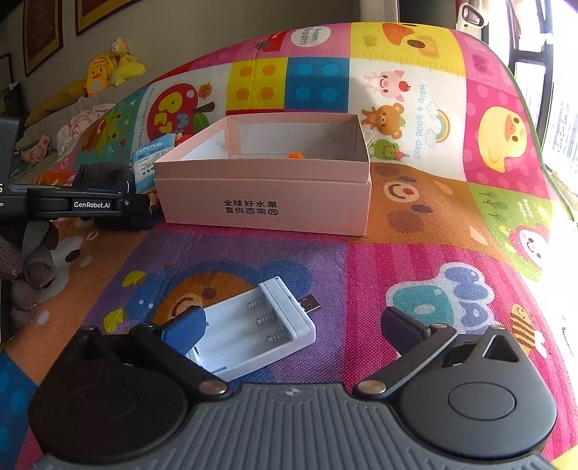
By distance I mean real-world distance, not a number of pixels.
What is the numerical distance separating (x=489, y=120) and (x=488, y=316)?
0.37 meters

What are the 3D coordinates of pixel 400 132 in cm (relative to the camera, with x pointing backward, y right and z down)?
(-37.3, 17.1, -17.4)

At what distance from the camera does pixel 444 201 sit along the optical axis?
28.9 centimetres

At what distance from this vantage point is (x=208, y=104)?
1.322 feet

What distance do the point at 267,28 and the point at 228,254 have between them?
123.5cm

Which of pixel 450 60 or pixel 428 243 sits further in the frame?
pixel 450 60

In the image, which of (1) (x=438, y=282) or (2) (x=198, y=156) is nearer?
(1) (x=438, y=282)

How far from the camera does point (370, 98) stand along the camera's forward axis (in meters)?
0.36

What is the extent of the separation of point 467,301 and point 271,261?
0.503 ft

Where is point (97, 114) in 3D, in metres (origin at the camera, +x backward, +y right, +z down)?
(-0.899, -0.900, -0.599)

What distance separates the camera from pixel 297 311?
0.15m

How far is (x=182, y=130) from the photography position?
420mm

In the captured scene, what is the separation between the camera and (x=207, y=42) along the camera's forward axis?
1003mm

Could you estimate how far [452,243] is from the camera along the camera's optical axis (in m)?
0.21

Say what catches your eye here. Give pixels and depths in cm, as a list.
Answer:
- colourful play mat [433,253]: 20.4 cm
- box [267,202]: 22.5 cm
- white battery charger [252,325]: 15.4 cm

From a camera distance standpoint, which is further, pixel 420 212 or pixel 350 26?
pixel 350 26

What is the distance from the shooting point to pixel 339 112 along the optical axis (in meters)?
0.38

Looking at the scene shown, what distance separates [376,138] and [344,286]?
0.29m
